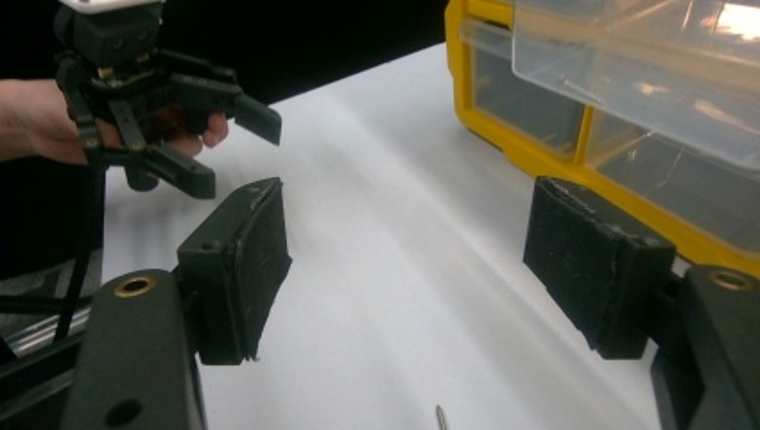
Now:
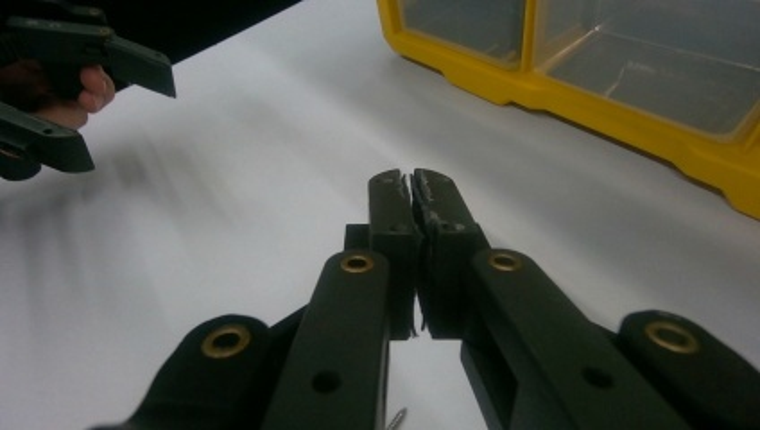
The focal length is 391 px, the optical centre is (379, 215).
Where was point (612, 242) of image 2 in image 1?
hidden
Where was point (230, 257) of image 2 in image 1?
[299, 283]
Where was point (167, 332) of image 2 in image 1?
hidden
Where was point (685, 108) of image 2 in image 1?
[718, 222]
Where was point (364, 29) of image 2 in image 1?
[437, 98]
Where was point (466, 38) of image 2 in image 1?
[528, 126]
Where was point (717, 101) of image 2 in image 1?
[747, 221]
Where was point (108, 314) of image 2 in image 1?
hidden
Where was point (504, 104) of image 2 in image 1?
hidden
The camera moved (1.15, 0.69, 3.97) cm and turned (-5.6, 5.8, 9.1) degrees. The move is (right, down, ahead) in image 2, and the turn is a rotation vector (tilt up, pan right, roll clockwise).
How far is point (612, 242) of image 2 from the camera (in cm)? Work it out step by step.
Match in image 1: hidden, so can't triangulate
Estimated depth ≈ 18.7 cm
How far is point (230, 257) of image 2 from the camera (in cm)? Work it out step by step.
Match in image 1: (299, 283)
Lens distortion: small
Without the rotation = (299, 283) rotated by (5.6, -5.8, -9.1) degrees = (267, 261)
Parallax in x = 267 − 230 = 37 px
Pixels from centre = 267 − 379 = -112 px
Depth = (focal length × move right − pixels from centre × move ahead) / parallax = (391 × 1.15 − (-112) × 3.97) / 37 = (449.65 − (-444.64)) / 37 = 894.29 / 37 = 24.2 cm
